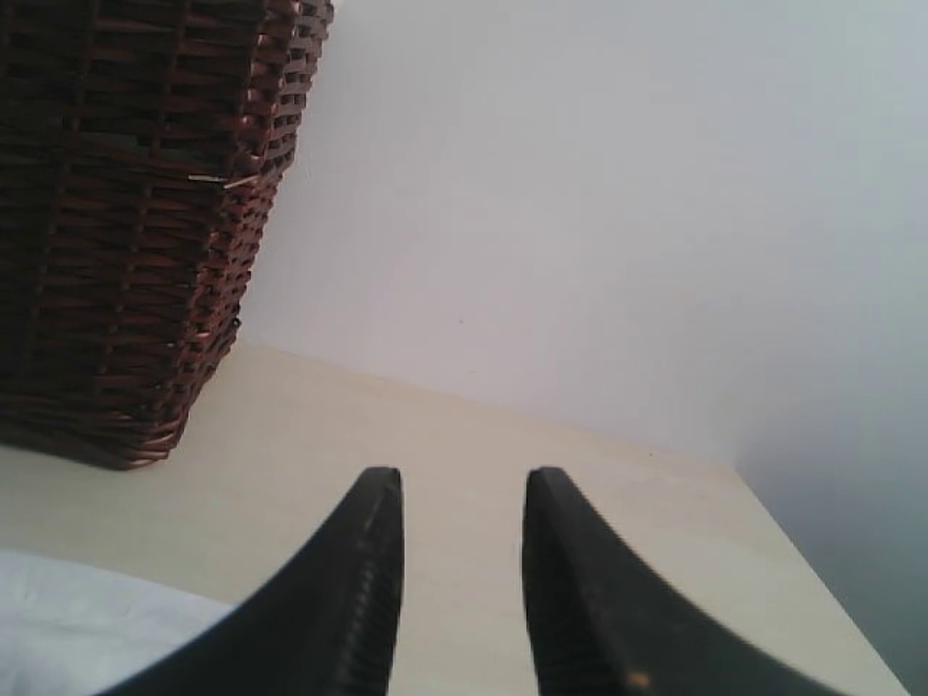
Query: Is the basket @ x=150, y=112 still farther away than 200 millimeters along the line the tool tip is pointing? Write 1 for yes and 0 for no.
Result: 1
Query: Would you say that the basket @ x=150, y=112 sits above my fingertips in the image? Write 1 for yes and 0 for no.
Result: 1
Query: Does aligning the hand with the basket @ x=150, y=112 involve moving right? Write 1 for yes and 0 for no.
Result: 0
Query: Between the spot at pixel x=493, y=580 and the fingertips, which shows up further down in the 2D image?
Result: the spot at pixel x=493, y=580
